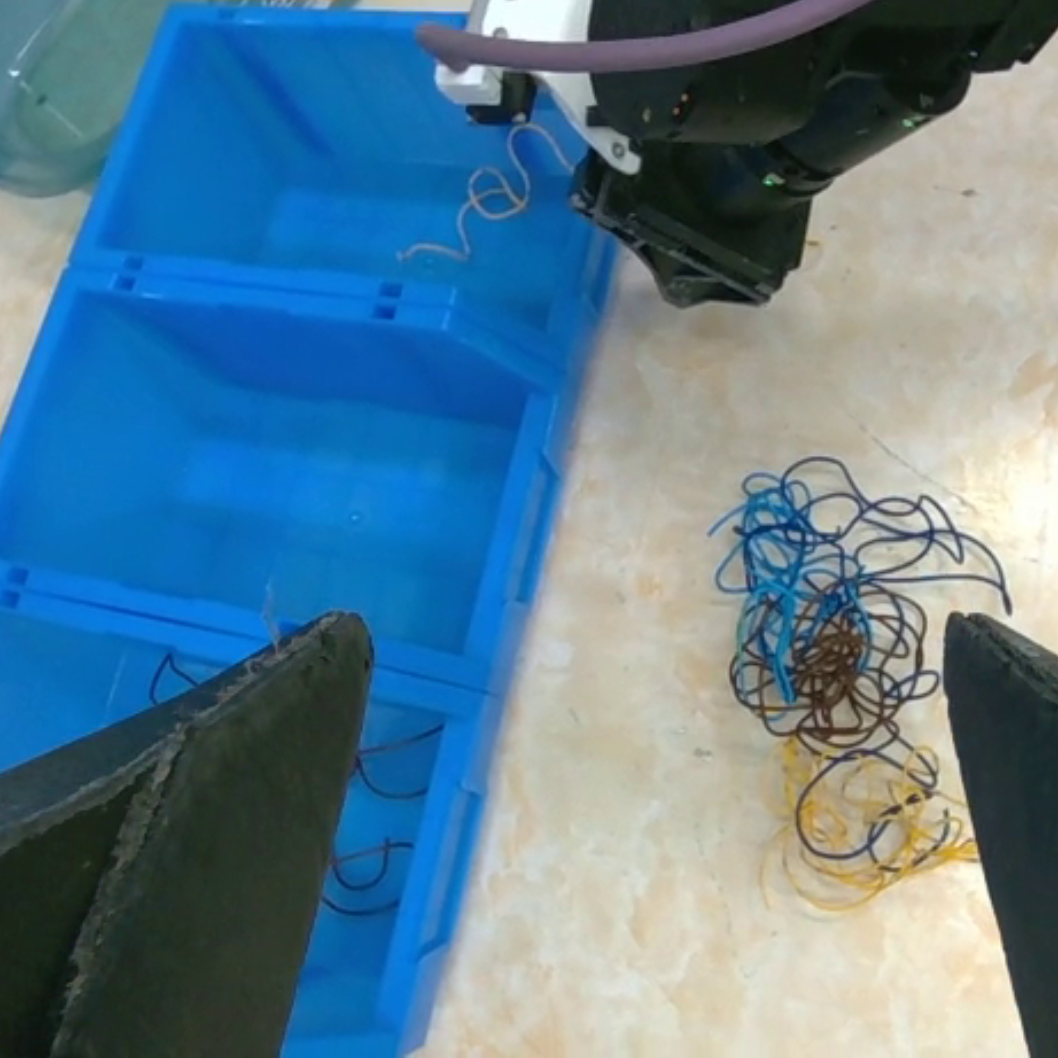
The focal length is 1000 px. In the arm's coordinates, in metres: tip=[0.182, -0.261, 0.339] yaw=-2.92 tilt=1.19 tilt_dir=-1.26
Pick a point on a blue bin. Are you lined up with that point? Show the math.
Blue bin: pixel (37, 666)
Where the gripper would land if lowered vertically: (815, 766)
Offset right in the image ≈ -0.362 m
Offset up in the image ≈ 0.046 m
Image right, in the arm's axes = (cos(yaw), sin(yaw)) = (cos(-2.92), sin(-2.92)) = (-0.976, -0.220)
Image up, in the arm's axes = (-sin(yaw), cos(yaw)) = (0.220, -0.976)
Move = offset right × image right + offset up × image up = -0.362 × (-0.976, -0.220) + 0.046 × (0.220, -0.976) = (0.363, 0.035) m
New position = tip + move = (0.182, -0.261) + (0.363, 0.035) = (0.545, -0.226) m
Distance to move = √(0.363² + 0.035²) = 0.365 m
Lined up (within 0.02 m)? 0.365 ≥ 0.02, so no
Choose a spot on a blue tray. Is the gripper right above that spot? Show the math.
Blue tray: pixel (274, 462)
Where the gripper would land if lowered vertically: (815, 766)
Offset right in the image ≈ -0.286 m
Offset up in the image ≈ 0.165 m
Image right, in the arm's axes = (cos(yaw), sin(yaw)) = (cos(-2.92), sin(-2.92)) = (-0.976, -0.220)
Image up, in the arm's axes = (-sin(yaw), cos(yaw)) = (0.220, -0.976)
Move = offset right × image right + offset up × image up = -0.286 × (-0.976, -0.220) + 0.165 × (0.220, -0.976) = (0.315, -0.098) m
New position = tip + move = (0.182, -0.261) + (0.315, -0.098) = (0.497, -0.359) m
Distance to move = √(0.315² + (-0.098)²) = 0.330 m
Lined up (within 0.02 m)? 0.330 ≥ 0.02, so no
